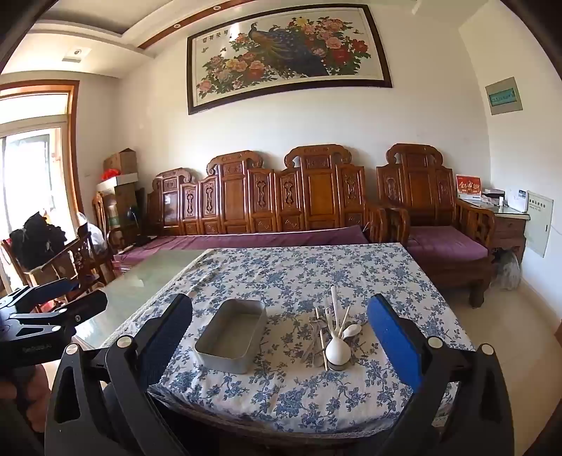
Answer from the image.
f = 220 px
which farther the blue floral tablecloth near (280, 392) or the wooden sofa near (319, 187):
The wooden sofa.
